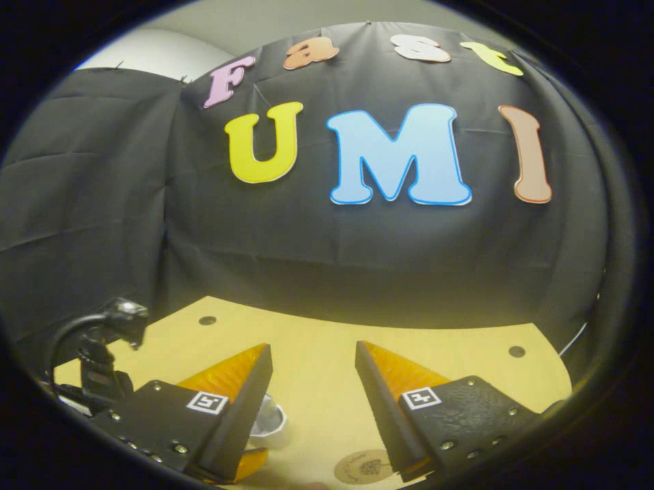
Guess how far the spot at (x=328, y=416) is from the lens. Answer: Maybe 244 millimetres.
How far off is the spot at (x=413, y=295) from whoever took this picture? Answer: I'd estimate 535 millimetres.
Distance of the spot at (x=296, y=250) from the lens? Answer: I'd estimate 672 millimetres.
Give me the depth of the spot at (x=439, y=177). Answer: 445 millimetres or so.
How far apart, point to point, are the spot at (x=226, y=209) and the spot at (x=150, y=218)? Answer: I get 475 millimetres.
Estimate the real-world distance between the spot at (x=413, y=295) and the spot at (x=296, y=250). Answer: roughly 375 millimetres
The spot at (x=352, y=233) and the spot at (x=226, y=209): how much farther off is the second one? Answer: It's 162 millimetres farther away.
